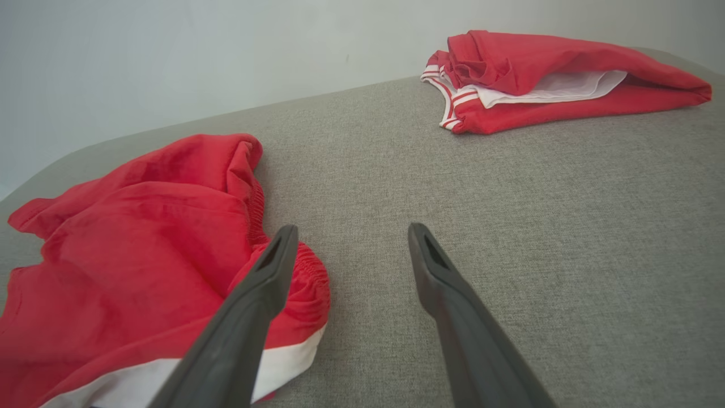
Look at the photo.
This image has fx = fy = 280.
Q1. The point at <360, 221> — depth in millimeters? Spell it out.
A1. One hundred eighty-seven millimetres

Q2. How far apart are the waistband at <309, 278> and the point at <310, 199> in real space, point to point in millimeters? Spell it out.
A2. Eighty-seven millimetres

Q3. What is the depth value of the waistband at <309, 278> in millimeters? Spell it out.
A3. One hundred thirty-two millimetres

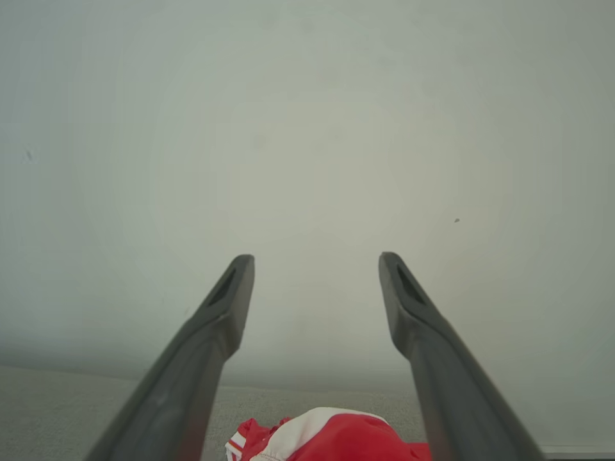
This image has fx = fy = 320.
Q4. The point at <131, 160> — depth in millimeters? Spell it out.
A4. Three hundred sixty-four millimetres

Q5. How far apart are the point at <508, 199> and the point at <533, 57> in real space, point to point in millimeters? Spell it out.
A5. One hundred sixty millimetres

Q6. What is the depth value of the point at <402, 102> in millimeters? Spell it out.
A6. Three hundred fifty-two millimetres

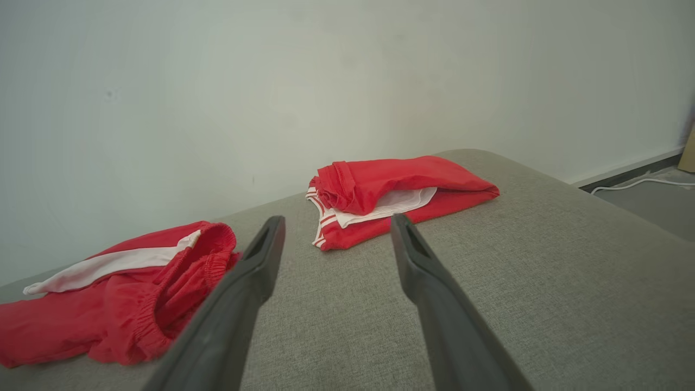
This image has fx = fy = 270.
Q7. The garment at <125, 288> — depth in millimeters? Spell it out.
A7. Two hundred twenty-nine millimetres

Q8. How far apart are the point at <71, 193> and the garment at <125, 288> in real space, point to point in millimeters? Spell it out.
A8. Four hundred fifty-two millimetres

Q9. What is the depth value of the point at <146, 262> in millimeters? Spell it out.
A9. Two hundred seventy-three millimetres

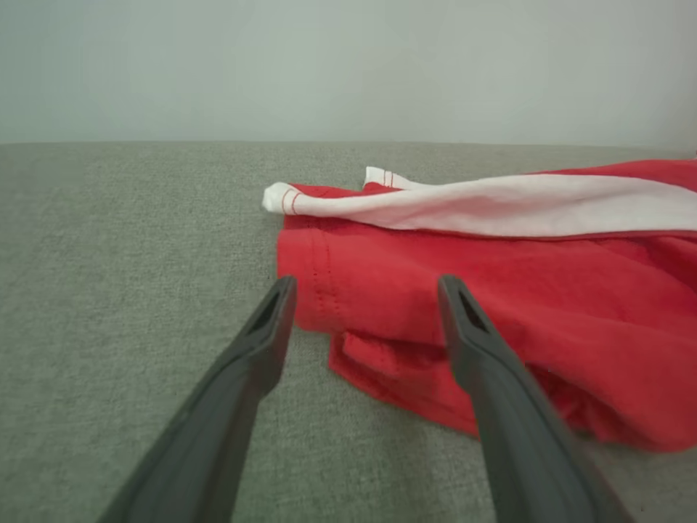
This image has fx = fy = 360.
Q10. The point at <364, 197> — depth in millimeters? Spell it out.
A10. One hundred fifty-six millimetres

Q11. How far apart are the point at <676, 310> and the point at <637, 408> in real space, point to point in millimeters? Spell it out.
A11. Sixty-four millimetres

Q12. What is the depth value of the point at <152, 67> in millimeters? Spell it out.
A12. Three hundred fourteen millimetres

